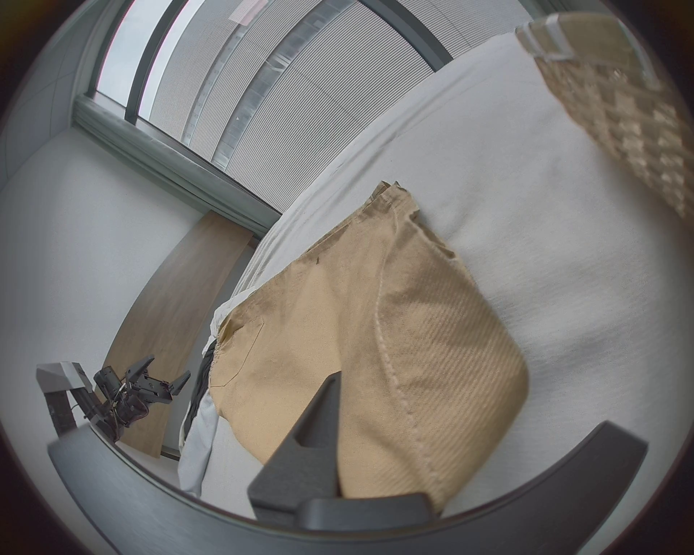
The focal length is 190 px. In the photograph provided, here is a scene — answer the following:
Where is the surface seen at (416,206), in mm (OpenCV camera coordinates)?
(57, -58, 141)

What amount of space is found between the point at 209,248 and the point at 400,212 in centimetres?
130.5

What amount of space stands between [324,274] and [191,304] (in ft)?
3.476

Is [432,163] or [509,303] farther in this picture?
[432,163]

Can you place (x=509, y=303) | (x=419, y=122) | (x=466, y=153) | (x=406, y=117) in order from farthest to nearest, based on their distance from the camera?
1. (x=406, y=117)
2. (x=419, y=122)
3. (x=466, y=153)
4. (x=509, y=303)

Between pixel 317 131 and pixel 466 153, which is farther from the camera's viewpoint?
pixel 317 131

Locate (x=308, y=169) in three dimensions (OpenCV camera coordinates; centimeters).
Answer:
(-23.5, -68.0, 105.3)

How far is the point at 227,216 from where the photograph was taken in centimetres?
117.7

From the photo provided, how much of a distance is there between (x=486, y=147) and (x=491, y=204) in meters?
0.075

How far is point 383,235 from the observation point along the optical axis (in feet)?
0.503

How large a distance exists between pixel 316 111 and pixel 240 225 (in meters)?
0.948

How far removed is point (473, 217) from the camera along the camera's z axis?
0.328 feet

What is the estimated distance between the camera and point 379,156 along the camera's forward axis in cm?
30.1

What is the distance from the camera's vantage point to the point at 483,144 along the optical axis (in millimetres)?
119

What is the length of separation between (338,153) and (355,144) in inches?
15.61

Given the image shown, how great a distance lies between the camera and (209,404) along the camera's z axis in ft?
1.067

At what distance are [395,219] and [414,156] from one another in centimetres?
12.6

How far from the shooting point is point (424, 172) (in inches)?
6.66

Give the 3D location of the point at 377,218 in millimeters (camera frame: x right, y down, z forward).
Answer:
(31, -59, 176)

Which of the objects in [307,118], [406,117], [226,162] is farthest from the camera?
[226,162]

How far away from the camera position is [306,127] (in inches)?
34.47

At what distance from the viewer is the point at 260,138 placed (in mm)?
920

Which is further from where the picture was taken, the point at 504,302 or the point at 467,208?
the point at 467,208
